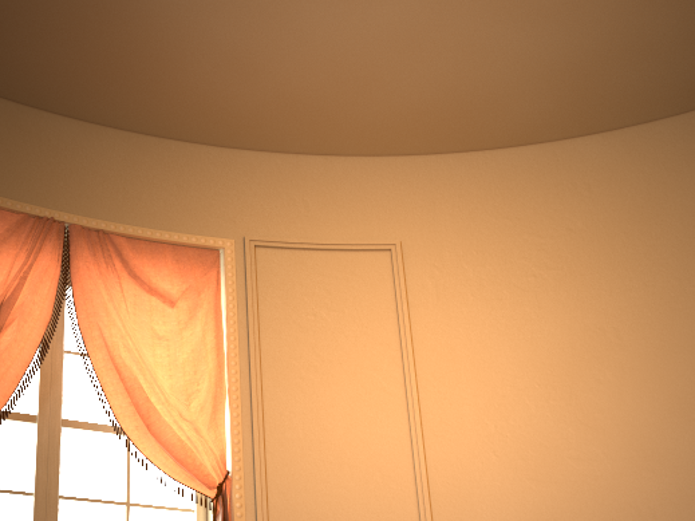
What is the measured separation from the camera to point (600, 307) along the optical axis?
513 centimetres

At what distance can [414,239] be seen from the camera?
539cm

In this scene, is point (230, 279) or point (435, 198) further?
point (435, 198)

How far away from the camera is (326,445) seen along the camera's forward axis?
4800 mm

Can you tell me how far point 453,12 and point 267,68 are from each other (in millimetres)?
809

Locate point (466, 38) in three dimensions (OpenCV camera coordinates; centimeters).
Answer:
(49, -91, 498)

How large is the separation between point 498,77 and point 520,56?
145mm

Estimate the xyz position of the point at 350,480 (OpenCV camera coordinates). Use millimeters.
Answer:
(10, 884, 4734)

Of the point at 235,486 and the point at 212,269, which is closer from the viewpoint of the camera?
the point at 235,486

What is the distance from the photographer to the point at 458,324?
5158mm

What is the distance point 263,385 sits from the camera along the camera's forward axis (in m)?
4.89

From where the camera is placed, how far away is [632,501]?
15.3 ft

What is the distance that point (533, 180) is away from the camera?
5.52 m

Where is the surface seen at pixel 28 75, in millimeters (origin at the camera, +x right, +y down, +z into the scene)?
(-1298, -747, 4991)

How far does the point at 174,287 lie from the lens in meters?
5.04

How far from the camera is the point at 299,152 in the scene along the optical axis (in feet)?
18.2

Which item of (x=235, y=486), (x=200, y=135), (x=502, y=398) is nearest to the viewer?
(x=235, y=486)

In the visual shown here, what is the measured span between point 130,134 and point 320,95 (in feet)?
2.82

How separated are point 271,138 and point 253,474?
1.60 metres

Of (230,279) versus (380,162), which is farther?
(380,162)

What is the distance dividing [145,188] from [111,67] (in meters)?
0.53

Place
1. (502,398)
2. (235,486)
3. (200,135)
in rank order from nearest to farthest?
(235,486) → (502,398) → (200,135)

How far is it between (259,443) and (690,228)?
6.94 feet
